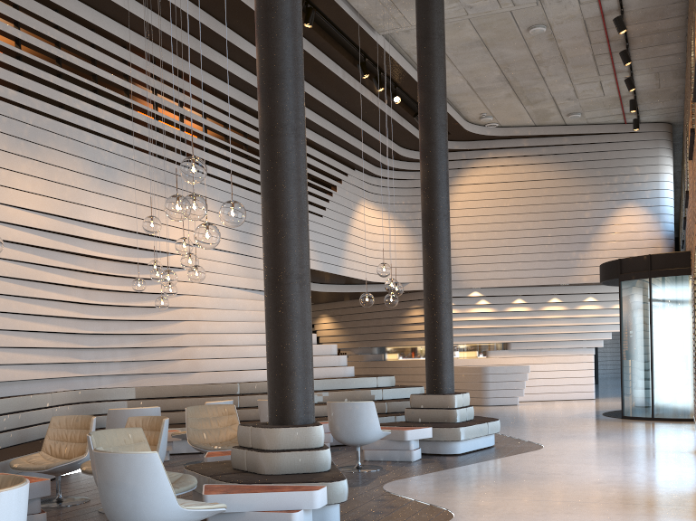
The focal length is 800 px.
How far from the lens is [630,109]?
1597 cm

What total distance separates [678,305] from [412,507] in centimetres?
844

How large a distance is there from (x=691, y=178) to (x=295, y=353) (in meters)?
7.96

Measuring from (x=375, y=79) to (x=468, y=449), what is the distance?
23.2 feet

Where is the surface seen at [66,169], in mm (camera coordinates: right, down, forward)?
(-3136, -994, 9187)

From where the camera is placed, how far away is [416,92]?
1497 centimetres

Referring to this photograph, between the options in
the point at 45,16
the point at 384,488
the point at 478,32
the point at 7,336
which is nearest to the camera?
the point at 384,488

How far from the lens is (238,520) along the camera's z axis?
5039 millimetres

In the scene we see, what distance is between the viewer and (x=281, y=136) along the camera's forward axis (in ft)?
21.1

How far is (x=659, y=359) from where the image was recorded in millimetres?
13085

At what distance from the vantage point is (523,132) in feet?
58.9

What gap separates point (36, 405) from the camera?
29.9ft

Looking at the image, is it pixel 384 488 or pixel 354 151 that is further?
pixel 354 151

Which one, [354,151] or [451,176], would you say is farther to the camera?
[451,176]

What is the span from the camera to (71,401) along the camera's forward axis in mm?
10049

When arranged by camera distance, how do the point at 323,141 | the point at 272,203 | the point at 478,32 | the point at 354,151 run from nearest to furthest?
the point at 272,203
the point at 478,32
the point at 323,141
the point at 354,151

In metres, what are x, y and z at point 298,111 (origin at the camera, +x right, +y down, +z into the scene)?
(-0.39, -1.15, 6.50)

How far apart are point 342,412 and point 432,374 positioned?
2270 millimetres

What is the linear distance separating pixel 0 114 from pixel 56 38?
142 cm

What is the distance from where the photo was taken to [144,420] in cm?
700

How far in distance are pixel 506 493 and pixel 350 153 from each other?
1100 centimetres

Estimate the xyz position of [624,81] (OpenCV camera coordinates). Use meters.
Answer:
(4.92, -3.13, 14.71)

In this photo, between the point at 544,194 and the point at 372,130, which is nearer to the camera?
the point at 372,130
